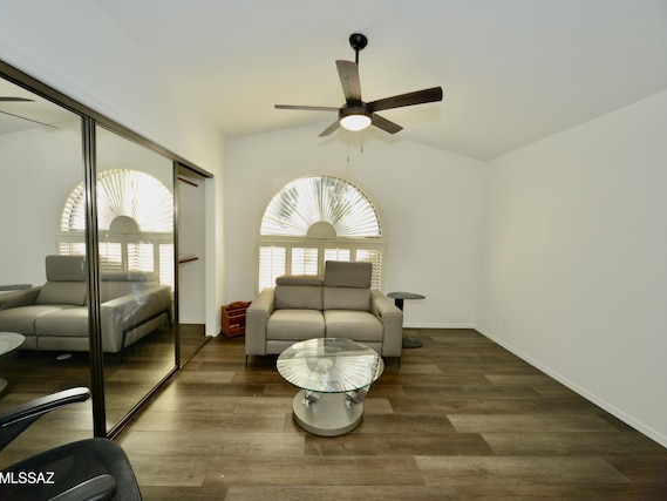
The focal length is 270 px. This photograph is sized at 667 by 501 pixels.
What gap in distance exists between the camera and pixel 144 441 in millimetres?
1734

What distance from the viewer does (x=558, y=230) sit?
2733 millimetres

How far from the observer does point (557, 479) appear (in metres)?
1.62

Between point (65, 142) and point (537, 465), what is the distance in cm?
332

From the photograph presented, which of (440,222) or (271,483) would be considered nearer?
(271,483)

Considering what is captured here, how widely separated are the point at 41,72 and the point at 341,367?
233 cm

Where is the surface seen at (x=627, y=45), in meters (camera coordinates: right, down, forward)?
(1.77, -1.24, 1.67)

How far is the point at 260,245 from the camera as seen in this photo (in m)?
3.83

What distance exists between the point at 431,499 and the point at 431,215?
3.25 metres

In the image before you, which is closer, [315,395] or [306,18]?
[306,18]

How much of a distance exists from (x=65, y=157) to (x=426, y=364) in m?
3.37

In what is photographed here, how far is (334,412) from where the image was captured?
200 cm

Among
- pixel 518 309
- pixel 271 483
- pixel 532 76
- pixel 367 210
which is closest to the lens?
pixel 271 483

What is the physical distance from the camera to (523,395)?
7.99 feet

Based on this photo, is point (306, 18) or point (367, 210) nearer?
point (306, 18)

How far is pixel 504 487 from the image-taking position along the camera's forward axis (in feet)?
5.08

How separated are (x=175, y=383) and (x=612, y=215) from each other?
4.00 metres

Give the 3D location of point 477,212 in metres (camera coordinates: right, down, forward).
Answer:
(2.10, -0.55, 4.00)

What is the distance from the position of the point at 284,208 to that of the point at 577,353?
3.59 meters

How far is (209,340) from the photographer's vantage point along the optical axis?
331 cm

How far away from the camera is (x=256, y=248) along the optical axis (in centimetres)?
382

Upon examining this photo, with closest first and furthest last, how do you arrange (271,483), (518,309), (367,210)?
(271,483) < (518,309) < (367,210)

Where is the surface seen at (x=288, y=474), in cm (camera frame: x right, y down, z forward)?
(-26, 130, 155)
